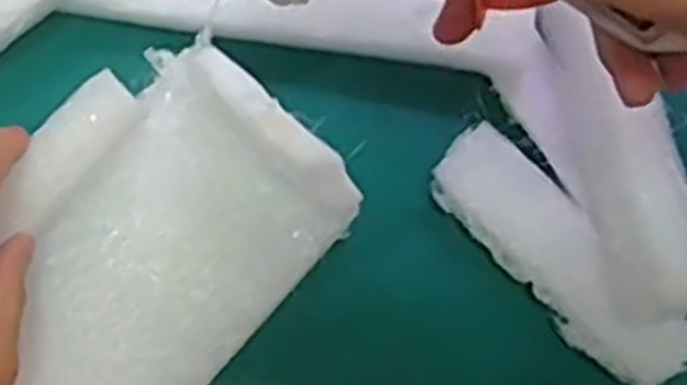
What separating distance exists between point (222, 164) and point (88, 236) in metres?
0.062

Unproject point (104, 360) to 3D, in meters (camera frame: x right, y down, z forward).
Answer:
(-0.094, 0.067, 0.399)

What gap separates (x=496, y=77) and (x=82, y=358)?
21.1 cm

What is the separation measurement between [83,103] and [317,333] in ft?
0.489

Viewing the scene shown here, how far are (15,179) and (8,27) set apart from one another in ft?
0.262

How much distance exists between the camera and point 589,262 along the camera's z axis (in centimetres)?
42.6

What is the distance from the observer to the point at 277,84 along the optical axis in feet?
1.476

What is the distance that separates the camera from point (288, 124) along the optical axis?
0.393 m

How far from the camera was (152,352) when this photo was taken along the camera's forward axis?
401 mm

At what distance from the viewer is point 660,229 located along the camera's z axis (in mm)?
402

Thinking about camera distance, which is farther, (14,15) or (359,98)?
(359,98)

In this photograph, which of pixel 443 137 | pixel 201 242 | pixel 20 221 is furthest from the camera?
pixel 443 137

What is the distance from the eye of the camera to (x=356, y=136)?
17.80 inches

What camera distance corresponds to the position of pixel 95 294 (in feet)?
1.324

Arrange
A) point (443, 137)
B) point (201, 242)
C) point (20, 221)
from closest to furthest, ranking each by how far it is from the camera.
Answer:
point (20, 221) → point (201, 242) → point (443, 137)

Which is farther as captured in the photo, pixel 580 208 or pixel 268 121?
pixel 580 208

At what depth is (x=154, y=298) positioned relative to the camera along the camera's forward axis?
40.4 centimetres

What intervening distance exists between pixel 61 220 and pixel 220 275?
6.9 cm

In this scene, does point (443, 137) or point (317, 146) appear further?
point (443, 137)

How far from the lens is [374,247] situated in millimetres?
455

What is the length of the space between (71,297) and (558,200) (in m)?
0.202

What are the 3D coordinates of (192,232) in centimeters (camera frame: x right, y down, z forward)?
(-6.1, 1.6, 40.9)

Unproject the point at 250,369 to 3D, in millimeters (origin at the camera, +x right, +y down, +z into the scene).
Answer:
(-40, 76, 440)
